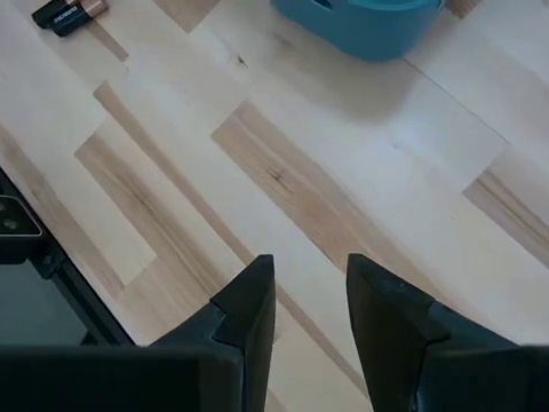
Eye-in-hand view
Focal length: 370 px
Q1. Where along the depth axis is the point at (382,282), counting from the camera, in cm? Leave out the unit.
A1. 8.4

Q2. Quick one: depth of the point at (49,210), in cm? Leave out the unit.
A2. 29.0

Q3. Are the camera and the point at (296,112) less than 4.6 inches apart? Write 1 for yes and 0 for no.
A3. 0

